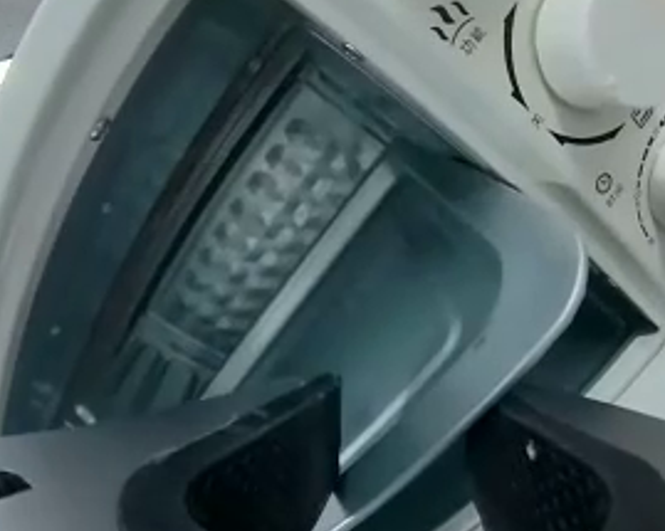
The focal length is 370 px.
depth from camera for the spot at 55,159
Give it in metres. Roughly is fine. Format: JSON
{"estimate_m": 0.09}
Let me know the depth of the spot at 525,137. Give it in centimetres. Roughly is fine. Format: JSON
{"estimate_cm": 8}
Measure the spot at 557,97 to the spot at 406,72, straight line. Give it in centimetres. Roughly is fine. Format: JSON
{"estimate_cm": 4}
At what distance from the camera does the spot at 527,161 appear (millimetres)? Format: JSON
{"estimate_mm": 87}
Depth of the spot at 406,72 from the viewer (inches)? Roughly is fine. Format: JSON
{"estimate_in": 3}
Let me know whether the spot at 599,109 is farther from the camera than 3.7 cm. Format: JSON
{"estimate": true}
